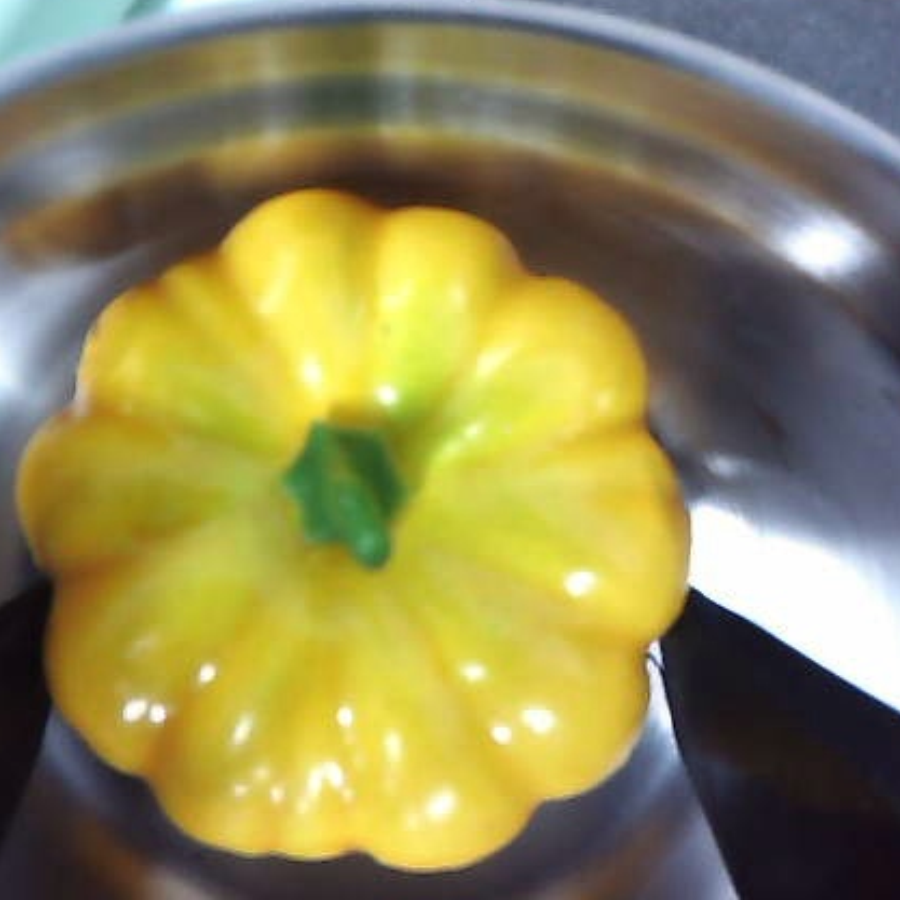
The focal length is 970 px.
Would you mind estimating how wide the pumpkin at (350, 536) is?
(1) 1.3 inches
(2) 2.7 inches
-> 2
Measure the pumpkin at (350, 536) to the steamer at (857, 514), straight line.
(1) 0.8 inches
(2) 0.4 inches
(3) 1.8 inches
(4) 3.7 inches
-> 4
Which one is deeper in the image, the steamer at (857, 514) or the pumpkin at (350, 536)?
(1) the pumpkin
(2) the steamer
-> 2
